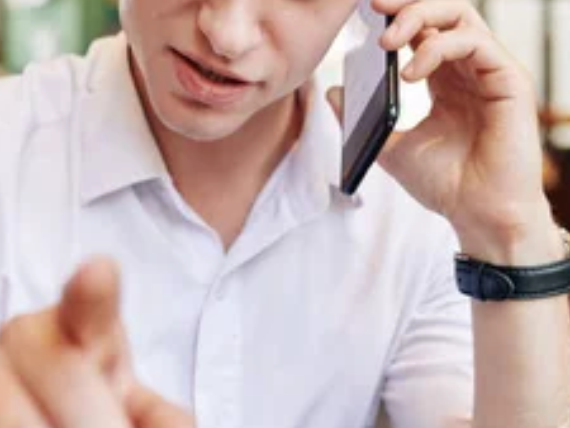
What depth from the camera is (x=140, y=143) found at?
125 cm

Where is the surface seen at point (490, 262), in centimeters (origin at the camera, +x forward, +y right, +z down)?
(117, 17, 4)

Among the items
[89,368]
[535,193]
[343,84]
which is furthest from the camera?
[343,84]

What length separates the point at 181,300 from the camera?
4.08 feet

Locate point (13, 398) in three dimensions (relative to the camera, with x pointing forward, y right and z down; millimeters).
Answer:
(492, -96, 65)

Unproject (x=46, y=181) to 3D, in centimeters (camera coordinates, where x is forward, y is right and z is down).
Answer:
(124, -21, -3)

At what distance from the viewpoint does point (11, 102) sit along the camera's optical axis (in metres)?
1.29

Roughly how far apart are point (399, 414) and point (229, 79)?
388 mm

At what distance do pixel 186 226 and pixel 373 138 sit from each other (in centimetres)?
24

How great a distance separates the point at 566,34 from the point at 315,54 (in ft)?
53.7

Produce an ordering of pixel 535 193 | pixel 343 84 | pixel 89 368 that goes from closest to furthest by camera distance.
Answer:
1. pixel 89 368
2. pixel 535 193
3. pixel 343 84

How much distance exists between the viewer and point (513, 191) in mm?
1173

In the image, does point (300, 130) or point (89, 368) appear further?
point (300, 130)

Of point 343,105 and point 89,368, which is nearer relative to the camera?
point 89,368

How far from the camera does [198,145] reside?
1.30 meters

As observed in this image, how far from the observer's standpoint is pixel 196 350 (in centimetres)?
123

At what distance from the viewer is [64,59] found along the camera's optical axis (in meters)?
1.40

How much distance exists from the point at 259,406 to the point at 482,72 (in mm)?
362

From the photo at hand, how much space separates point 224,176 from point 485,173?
0.85 feet

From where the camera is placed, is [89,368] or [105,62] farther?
[105,62]

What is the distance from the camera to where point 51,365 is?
19.0 inches

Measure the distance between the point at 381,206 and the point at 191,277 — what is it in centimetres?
21

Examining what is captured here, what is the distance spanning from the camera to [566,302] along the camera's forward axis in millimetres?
1164
